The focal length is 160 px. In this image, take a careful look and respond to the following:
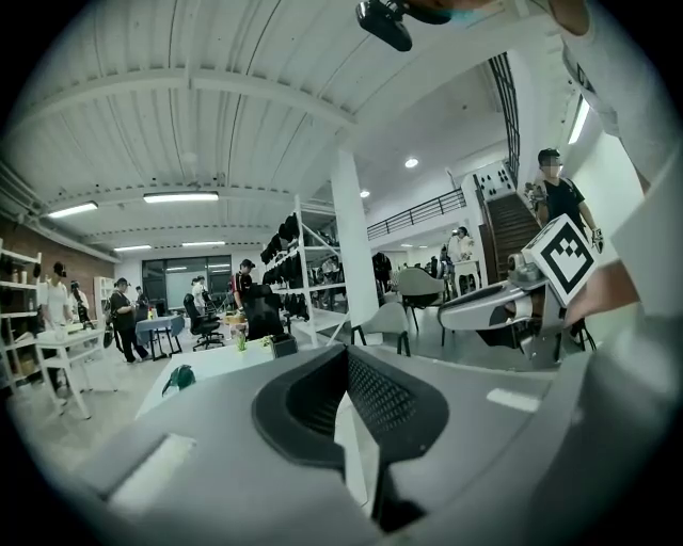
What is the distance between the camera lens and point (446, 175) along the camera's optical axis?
5.735 metres

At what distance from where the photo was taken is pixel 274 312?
6.728 feet

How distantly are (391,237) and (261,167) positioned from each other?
21.683 feet

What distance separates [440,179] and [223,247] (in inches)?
344.16

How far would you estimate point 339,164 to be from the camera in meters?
1.657

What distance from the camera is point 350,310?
1669 mm

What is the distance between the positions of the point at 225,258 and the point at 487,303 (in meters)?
5.608

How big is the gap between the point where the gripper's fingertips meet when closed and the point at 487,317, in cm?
14.2

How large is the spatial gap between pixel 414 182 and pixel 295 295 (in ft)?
25.339

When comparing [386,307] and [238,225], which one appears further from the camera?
[238,225]

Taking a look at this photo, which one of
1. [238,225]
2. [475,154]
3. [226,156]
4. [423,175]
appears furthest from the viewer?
[423,175]

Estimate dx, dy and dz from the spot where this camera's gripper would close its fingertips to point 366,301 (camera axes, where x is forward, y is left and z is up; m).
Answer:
(1.484, -0.230, -0.269)

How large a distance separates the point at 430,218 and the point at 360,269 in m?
6.189

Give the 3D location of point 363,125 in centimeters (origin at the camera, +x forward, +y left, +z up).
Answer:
(138.0, -21.9, 155.3)

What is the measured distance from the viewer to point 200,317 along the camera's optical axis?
7.964 ft

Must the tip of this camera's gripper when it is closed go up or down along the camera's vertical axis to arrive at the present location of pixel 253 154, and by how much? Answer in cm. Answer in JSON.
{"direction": "up", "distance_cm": 160.2}

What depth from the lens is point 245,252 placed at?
450.8cm

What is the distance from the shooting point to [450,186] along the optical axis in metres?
5.660

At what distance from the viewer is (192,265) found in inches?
152.18

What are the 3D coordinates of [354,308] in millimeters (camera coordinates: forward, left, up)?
(1619, -121, -405)

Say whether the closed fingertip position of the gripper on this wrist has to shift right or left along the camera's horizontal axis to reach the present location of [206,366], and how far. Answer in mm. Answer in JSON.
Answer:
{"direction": "left", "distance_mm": 607}

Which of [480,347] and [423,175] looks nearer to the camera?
[480,347]

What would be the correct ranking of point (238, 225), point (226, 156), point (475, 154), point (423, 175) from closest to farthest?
point (226, 156)
point (238, 225)
point (475, 154)
point (423, 175)

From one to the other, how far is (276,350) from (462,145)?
708.7 centimetres

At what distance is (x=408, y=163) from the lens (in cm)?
513.4

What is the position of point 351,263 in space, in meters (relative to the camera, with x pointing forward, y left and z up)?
(1.629, -0.088, 0.056)

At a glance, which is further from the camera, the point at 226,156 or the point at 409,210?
the point at 409,210
